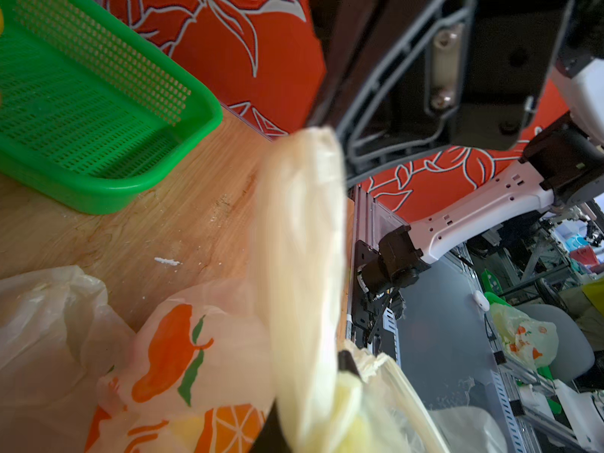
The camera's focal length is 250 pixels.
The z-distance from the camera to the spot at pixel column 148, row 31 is 60.2 centimeters.
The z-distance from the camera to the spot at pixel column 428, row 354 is 51.7 centimeters.
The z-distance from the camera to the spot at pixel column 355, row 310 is 46.8 centimeters.
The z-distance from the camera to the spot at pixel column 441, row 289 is 69.2 centimeters.
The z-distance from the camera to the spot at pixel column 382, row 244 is 48.2 centimeters.
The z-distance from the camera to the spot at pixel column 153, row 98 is 43.3 centimeters.
